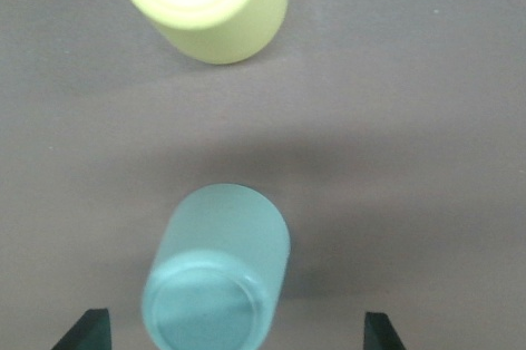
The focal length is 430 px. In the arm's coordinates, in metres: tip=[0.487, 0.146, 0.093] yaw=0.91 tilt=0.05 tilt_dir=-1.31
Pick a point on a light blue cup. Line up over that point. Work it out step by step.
Light blue cup: pixel (212, 292)
Going straight down, the gripper lands at: (245, 301)
Gap right in the picture ≈ -0.014 m
Gap up in the picture ≈ 0.004 m
Picture right, in the arm's axes = (cos(yaw), sin(yaw)) = (cos(0.91), sin(0.91)) = (0.614, 0.790)
Picture up, in the arm's axes = (-sin(yaw), cos(yaw)) = (-0.790, 0.614)
Move = gap right × picture right + gap up × picture up = -0.014 × (0.614, 0.790) + 0.004 × (-0.790, 0.614) = (-0.012, -0.009) m
Goal = tip + move = (0.487, 0.146) + (-0.012, -0.009) = (0.475, 0.137) m
Distance to move = √((-0.012)² + (-0.009)²) = 0.015 m
Lined up already (within 0.02 m)? 0.015 < 0.02, so yes
